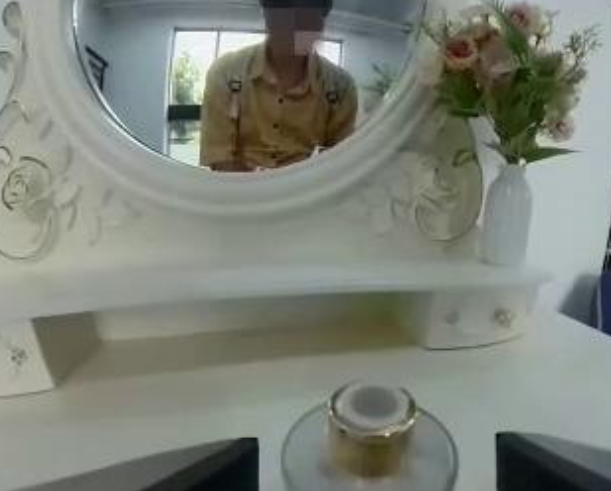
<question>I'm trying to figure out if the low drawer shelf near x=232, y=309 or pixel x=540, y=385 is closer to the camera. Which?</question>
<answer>Pixel x=540, y=385</answer>
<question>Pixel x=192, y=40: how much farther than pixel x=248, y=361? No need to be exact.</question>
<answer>1905 mm</answer>
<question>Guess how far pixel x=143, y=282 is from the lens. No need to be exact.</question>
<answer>272 mm</answer>
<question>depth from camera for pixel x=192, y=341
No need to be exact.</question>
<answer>335 mm</answer>
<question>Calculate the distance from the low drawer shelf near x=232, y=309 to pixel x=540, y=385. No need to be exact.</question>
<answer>348 mm</answer>
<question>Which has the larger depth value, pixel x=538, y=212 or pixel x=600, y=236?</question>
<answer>Pixel x=600, y=236</answer>
